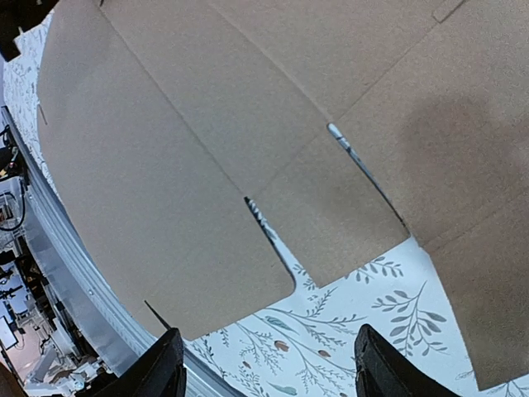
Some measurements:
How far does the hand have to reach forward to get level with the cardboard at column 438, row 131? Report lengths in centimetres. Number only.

2.9

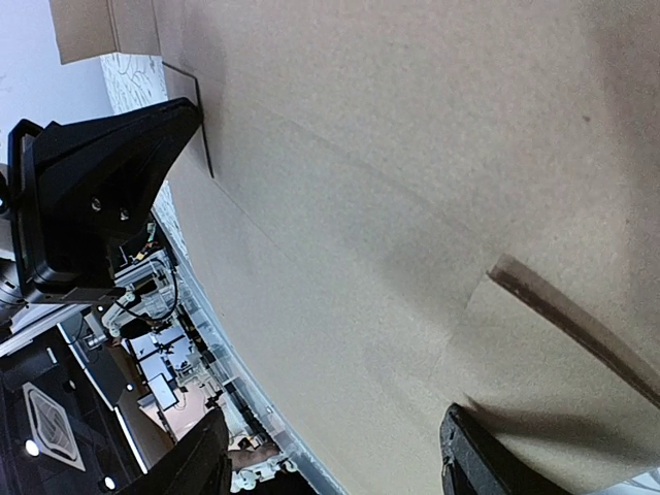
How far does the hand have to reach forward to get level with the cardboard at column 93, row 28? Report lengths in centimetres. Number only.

16.5

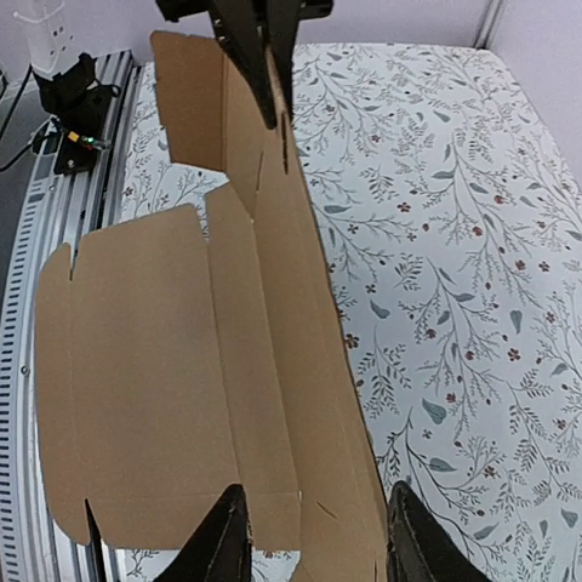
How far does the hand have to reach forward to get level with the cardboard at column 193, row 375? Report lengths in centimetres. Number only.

27.7

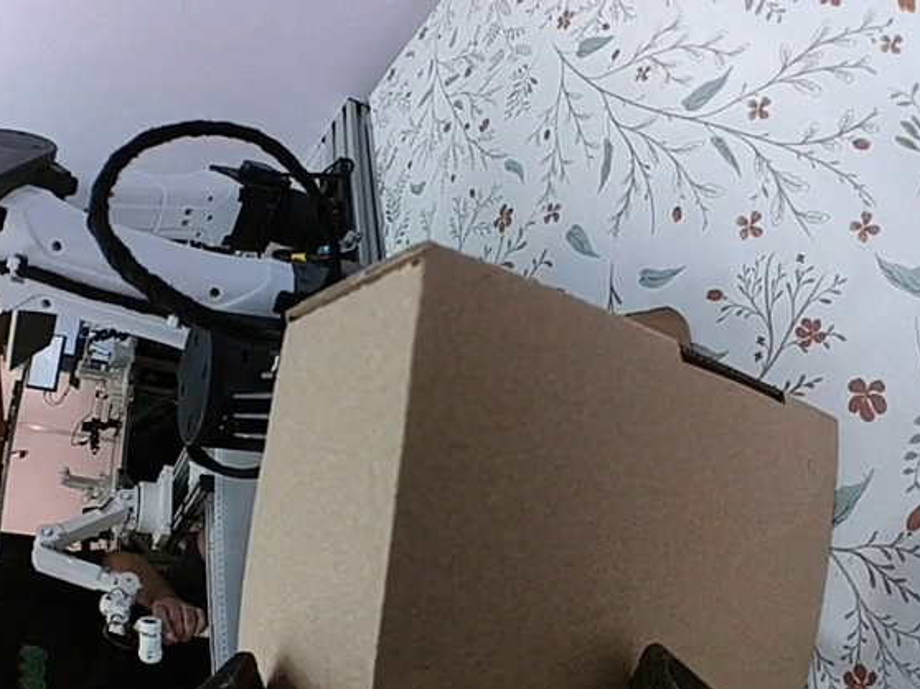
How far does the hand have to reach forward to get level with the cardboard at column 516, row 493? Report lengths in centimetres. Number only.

0.9

